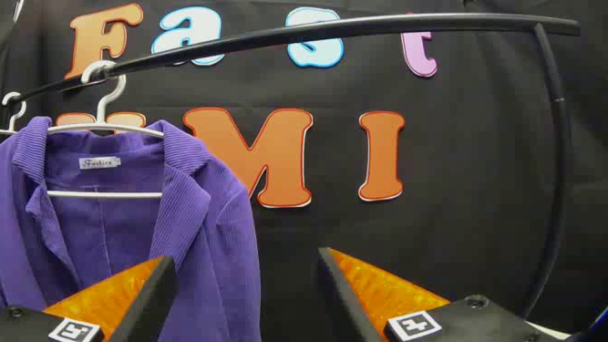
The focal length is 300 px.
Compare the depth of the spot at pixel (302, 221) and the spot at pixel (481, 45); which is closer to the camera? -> The spot at pixel (302, 221)
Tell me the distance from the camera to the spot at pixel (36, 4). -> 0.628 m
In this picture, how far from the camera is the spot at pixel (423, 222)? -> 1.032 m
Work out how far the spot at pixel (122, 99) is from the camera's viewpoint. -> 0.778 m
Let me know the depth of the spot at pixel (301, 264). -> 0.913 m
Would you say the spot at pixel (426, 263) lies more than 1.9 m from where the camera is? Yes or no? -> No
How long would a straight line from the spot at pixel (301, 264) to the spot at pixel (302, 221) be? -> 0.165 m
